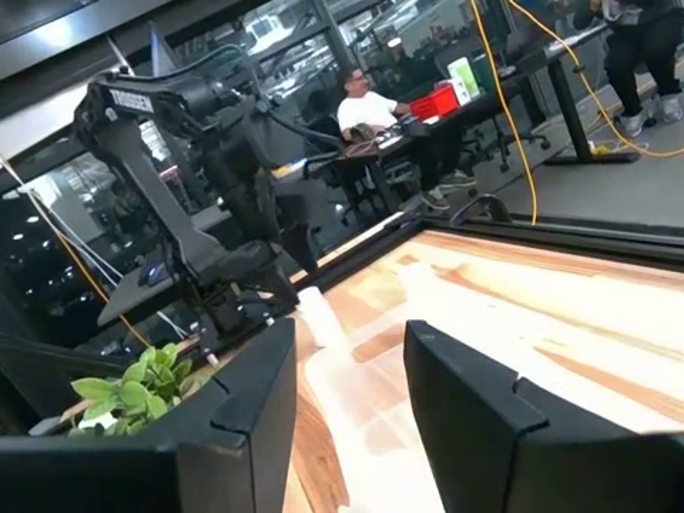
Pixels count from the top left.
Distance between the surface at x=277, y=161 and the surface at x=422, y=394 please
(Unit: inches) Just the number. 15.4
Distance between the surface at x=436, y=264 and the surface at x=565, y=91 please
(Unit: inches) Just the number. 119.1
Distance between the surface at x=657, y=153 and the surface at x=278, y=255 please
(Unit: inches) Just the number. 121.3
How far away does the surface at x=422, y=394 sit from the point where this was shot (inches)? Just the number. 3.6
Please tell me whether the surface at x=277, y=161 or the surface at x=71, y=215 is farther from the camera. surface at x=71, y=215
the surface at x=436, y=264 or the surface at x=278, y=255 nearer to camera surface at x=278, y=255
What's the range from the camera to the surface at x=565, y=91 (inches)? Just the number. 123.2
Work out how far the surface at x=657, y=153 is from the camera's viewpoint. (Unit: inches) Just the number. 110.8
